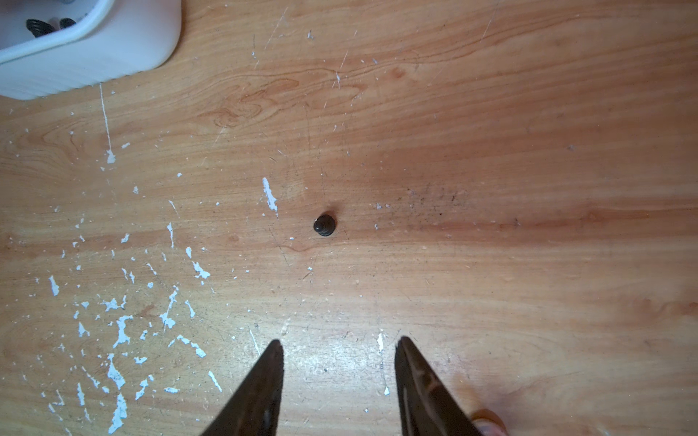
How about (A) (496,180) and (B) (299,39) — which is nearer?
(A) (496,180)

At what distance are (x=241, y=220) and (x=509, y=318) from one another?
0.216 metres

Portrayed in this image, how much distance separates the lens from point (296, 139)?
0.666 feet

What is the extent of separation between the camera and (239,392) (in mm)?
71

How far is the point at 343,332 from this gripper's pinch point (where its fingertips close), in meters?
0.103

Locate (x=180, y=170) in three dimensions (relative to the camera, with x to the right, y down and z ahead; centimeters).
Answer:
(-14.6, -3.6, 22.4)

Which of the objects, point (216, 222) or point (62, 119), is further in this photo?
point (62, 119)

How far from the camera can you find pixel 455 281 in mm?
177

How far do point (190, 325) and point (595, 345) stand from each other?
30.6 cm

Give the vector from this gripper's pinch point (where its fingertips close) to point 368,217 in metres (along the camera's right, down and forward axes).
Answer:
(0.020, -0.048, 0.095)

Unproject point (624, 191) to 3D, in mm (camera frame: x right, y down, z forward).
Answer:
(184, -13, 159)

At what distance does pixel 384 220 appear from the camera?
18.8cm

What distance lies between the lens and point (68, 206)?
0.249 meters

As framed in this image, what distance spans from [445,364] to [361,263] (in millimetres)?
89

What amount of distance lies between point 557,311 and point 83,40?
374mm

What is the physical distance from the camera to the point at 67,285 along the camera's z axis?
247 millimetres

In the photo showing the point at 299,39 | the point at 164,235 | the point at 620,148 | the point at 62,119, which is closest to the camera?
the point at 620,148

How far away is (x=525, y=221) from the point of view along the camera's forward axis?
0.555 feet

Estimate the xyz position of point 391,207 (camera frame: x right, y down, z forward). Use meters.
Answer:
(0.039, -0.004, 0.187)

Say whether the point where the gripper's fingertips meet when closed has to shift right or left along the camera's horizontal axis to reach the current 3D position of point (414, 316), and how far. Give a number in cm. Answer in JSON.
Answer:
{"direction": "right", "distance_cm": 5.4}

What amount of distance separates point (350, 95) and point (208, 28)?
0.148 metres

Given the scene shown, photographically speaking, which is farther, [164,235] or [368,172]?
[164,235]

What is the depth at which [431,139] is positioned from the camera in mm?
182

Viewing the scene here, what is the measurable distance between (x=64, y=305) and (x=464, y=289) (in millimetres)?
376

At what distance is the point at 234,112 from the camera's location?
215mm

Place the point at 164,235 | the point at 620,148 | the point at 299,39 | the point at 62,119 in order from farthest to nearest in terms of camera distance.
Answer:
1. the point at 62,119
2. the point at 164,235
3. the point at 299,39
4. the point at 620,148

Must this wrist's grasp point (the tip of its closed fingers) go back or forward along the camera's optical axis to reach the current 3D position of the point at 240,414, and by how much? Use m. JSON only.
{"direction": "back", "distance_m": 0.033}
